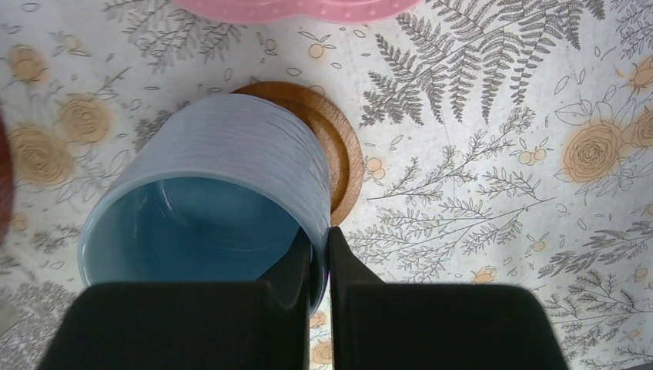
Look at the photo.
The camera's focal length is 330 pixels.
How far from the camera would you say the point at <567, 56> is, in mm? 202
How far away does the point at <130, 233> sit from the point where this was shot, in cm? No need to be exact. 14
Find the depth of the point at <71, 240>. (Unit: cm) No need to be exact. 23
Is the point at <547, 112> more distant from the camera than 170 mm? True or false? True.
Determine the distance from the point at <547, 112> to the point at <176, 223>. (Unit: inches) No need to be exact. 9
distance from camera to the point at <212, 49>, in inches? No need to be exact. 7
